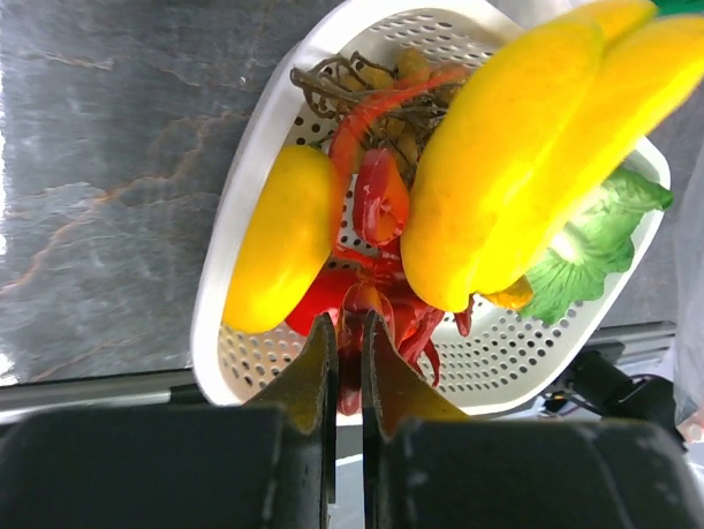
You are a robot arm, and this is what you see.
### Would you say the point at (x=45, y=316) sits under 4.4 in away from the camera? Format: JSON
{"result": false}

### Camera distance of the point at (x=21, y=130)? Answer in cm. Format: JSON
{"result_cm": 20.9}

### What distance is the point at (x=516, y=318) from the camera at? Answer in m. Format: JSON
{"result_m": 0.437}

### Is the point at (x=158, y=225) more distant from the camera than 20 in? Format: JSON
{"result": false}

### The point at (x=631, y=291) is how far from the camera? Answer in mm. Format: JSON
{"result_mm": 622}

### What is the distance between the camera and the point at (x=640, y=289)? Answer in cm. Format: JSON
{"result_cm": 63.4}

